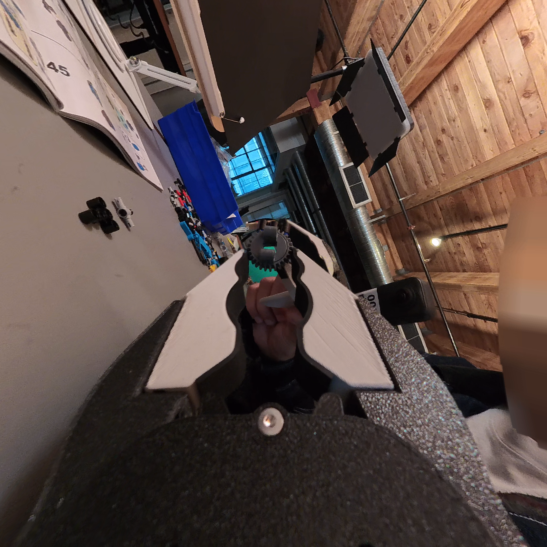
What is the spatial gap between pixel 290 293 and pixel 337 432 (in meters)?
0.122

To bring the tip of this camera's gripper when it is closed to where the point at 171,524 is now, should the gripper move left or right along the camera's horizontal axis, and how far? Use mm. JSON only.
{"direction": "left", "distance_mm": 17}

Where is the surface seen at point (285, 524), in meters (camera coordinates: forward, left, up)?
(0.038, -0.002, -0.042)

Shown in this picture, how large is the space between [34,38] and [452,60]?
363.4 cm

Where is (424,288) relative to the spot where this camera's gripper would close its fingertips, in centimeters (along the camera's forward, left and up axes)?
(7.5, -15.0, -3.0)

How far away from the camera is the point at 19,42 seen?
12.6 centimetres

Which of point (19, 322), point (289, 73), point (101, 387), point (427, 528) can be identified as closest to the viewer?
point (427, 528)

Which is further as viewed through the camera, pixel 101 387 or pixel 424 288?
pixel 424 288

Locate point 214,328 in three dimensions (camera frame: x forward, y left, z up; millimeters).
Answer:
(80, 21, -19)

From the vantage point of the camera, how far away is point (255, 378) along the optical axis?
0.319 meters

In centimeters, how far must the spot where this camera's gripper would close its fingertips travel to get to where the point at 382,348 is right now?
9.5

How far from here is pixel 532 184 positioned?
2160 mm

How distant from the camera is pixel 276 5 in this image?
0.378m

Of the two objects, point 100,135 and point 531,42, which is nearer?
point 100,135

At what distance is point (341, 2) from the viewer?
11.129ft

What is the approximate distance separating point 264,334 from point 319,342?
0.195 metres

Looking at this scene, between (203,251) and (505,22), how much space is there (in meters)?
3.260

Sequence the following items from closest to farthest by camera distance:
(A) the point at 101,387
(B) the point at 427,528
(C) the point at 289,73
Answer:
(B) the point at 427,528
(A) the point at 101,387
(C) the point at 289,73

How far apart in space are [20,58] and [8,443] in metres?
0.182

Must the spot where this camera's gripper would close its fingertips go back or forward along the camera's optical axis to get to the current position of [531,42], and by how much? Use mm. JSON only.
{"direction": "forward", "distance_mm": 1666}

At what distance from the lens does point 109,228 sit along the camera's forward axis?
0.156 metres

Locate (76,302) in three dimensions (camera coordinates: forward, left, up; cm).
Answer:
(11.1, 9.5, -1.4)

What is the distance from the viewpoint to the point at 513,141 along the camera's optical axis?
2.162 m

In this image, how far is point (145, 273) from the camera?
191 millimetres

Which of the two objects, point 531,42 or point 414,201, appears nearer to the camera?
point 531,42

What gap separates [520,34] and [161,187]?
126.02 inches

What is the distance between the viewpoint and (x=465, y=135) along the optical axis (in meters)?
2.534
